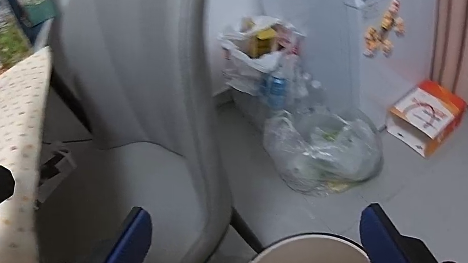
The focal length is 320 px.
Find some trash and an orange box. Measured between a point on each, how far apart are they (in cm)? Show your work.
Trash: pixel (321, 152), depth: about 92.2 cm
Orange box: pixel (423, 119), depth: about 101.3 cm
Difference across the image: about 41.9 cm
Depth difference = 101.3 - 92.2 = 9.1 cm
Straight-line distance = sqrt(difference across the image^2 + depth difference^2) = sqrt(41.9^2 + 9.1^2) = 42.9 cm
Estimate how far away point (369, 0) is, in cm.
77.3
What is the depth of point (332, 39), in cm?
94.6
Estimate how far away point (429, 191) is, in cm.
92.0
